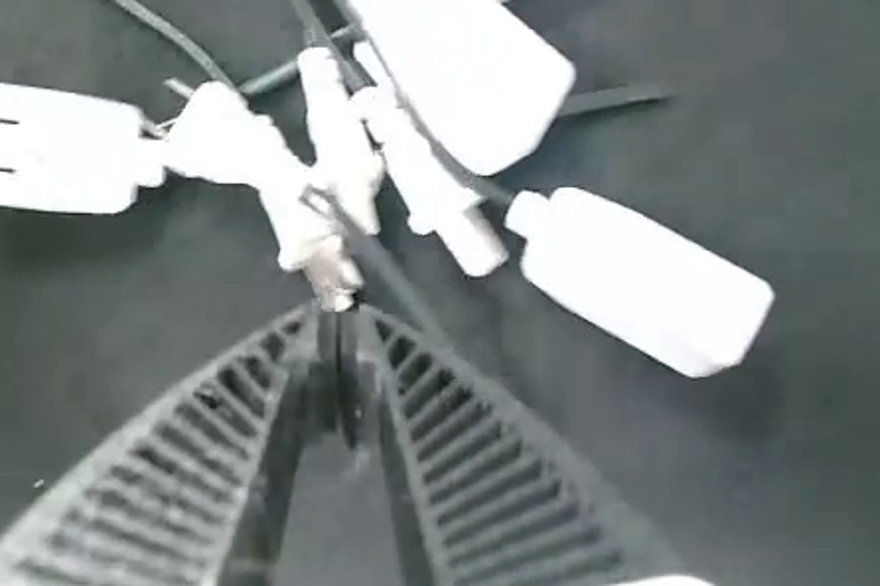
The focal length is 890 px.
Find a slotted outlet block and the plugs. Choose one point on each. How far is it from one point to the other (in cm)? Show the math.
Slotted outlet block: at (22, 146), depth ≈ 22.3 cm
Plugs: at (338, 129), depth ≈ 22.4 cm
Difference in the image plane ≈ 7.8 cm
Depth difference = 22.4 - 22.3 = 0.1 cm
Straight-line distance = √(difference in the image plane² + depth difference²) = √(7.8² + 0.1²) = 7.8 cm
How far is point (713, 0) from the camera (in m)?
0.23
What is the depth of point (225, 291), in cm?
23.1
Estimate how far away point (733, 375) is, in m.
0.21
